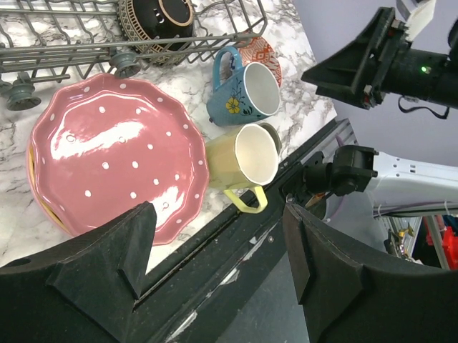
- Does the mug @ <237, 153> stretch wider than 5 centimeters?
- Yep
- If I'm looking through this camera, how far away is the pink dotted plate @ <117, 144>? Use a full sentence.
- The pink dotted plate @ <117, 144> has a depth from the camera of 310 millimeters.
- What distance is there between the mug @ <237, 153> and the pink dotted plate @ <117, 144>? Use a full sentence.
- A string stretched from the mug @ <237, 153> to the pink dotted plate @ <117, 144> would measure 149 millimeters.
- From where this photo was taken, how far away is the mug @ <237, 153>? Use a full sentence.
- The estimated depth of the mug @ <237, 153> from the camera is 372 millimeters.
